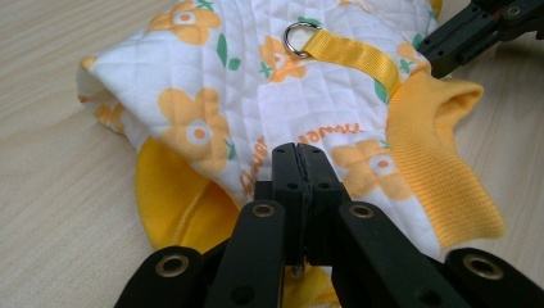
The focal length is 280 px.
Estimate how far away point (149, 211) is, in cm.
9.2
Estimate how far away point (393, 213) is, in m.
0.09
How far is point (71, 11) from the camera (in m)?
0.17
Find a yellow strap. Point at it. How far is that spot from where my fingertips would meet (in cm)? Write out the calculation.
Where the fingertips would meet: at (295, 172), depth ≈ 11.4 cm
Yellow strap: at (349, 54), depth ≈ 12.9 cm
Ahead = object depth - fingertip depth = 12.9 - 11.4 = 1.5 cm
Right of the fingertips ≈ 2.6 cm
Down from the fingertips ≈ -5.4 cm
Distance = sqrt(ahead^2 + right^2 + down^2) = sqrt(1.5^2 + 2.6^2 + (-5.4)^2) = 6.2 cm
